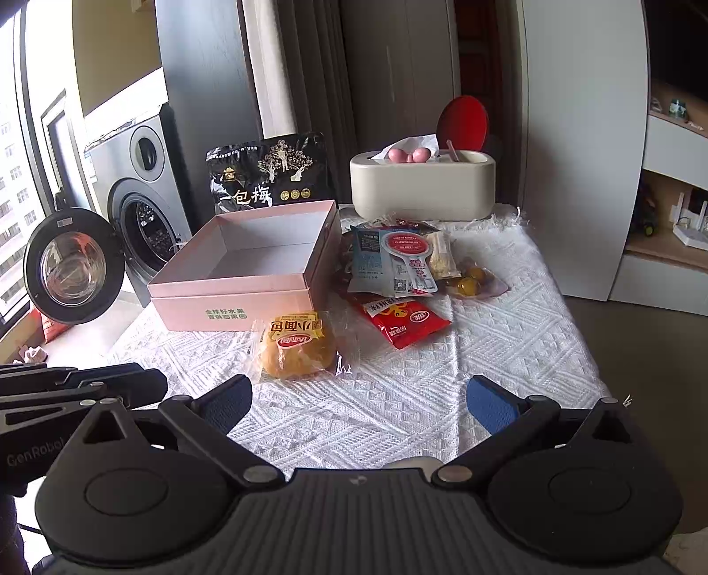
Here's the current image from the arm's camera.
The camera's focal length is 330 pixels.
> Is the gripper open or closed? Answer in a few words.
It is open.
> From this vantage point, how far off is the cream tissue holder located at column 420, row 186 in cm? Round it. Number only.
49
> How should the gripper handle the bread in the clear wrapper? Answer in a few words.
Grip gently, without squashing it.
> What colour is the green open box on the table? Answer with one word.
Pink
